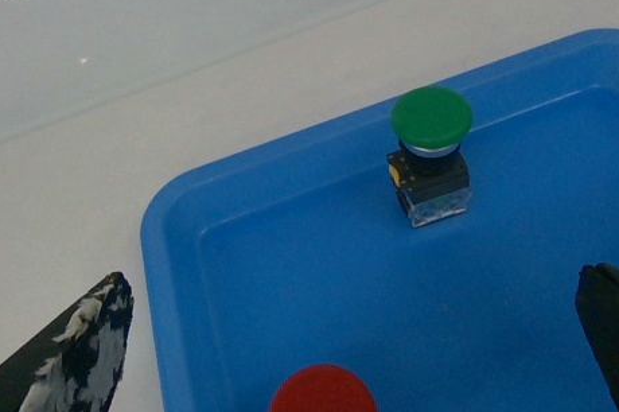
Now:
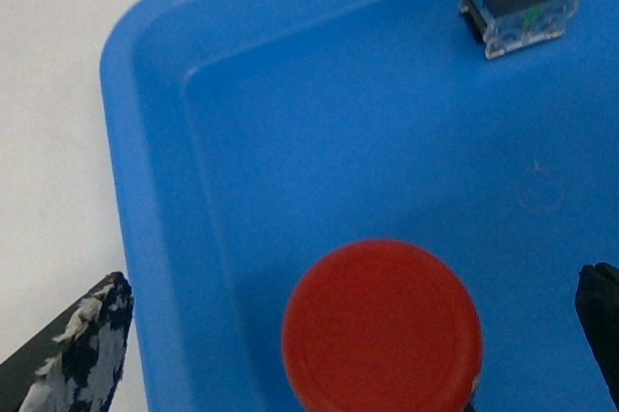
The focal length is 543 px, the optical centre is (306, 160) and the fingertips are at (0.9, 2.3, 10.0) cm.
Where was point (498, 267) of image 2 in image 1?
[417, 381]
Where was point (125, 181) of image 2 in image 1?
[159, 317]
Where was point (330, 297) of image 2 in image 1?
[294, 399]
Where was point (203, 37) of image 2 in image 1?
[213, 206]
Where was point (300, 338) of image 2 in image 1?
out of view
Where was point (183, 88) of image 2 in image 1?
[198, 244]
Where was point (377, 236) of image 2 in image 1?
[330, 359]
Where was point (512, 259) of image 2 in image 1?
[426, 375]
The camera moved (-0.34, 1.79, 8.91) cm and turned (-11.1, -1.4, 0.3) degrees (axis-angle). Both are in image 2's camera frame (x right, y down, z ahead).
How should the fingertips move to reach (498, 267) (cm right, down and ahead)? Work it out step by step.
Match in image 1: (417, 381)
Lens distortion: small
With the camera's turn undone = (417, 381) rotated by (11.1, 1.4, -0.3) degrees = (425, 266)
Parallax in x = 425 - 498 = -73 px
Pixels from centre = 425 - 306 = 119 px
Depth = (focal length * move right - pixels from centre * move ahead) / parallax = (543 * (-0.34) - 119 * 8.91) / (-73) = (-184.62 - 1060.29) / (-73) = -1244.91 / (-73) = 17.1 cm
Right of the camera = (x - centre x) * depth / focal length = (498 - 306) * 17.1 / 543 = 6.0 cm
Down from the camera = (y - centre y) * depth / focal length = (267 - 160) * 17.1 / 543 = 3.4 cm
From the fingertips = (right, down, depth) - fingertips = (6.0, 3.4, 17.1) - (0.9, 2.3, 10.0) = (5.1, 1.1, 7.1) cm
Between the fingers? no
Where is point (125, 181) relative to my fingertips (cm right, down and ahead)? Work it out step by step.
Match in image 1: (159, 317)
Lens distortion: small
With the camera's turn undone = (159, 317) rotated by (11.1, 1.4, -0.3) degrees = (179, 208)
Parallax in x = 179 - 125 = 54 px
Pixels from centre = 179 - 306 = -127 px
Depth = (focal length * move right - pixels from centre * move ahead) / parallax = (543 * (-0.34) - (-127) * 8.91) / 54 = (-184.62 - (-1131.57)) / 54 = 946.95 / 54 = 17.5 cm
Right of the camera = (x - centre x) * depth / focal length = (125 - 306) * 17.5 / 543 = -5.8 cm
Down from the camera = (y - centre y) * depth / focal length = (181 - 160) * 17.5 / 543 = 0.7 cm
From the fingertips = (right, down, depth) - fingertips = (-5.8, 0.7, 17.5) - (0.9, 2.3, 10.0) = (-6.7, -1.6, 7.5) cm
Between the fingers? no
